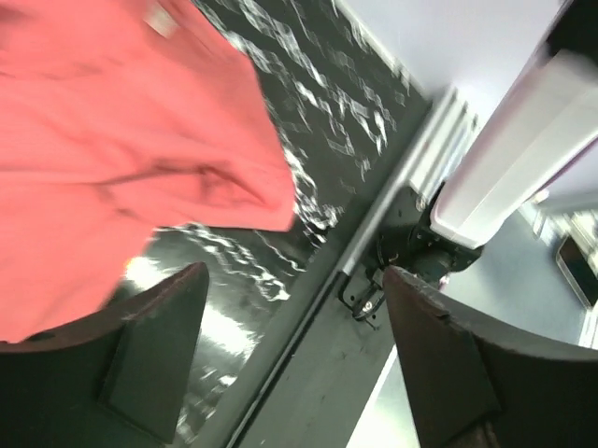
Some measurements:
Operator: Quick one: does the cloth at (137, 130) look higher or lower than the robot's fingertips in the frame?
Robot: higher
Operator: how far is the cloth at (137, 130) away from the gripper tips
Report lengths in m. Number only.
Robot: 0.291
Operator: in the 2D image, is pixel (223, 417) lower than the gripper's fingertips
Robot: yes
